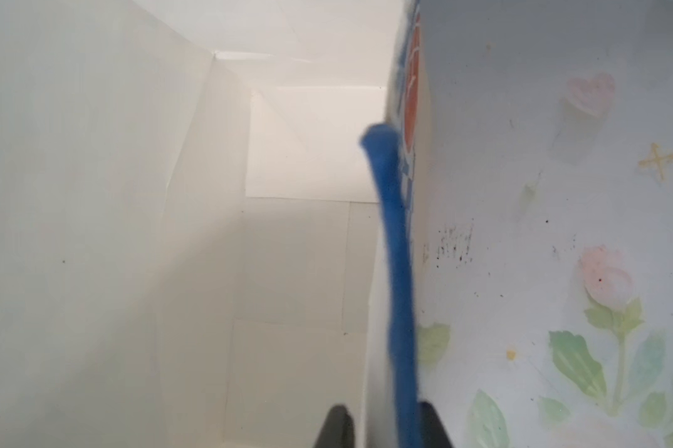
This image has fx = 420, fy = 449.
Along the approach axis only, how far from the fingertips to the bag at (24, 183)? 9.7 centimetres or so.
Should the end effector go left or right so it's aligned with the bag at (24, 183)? Hmm, left.
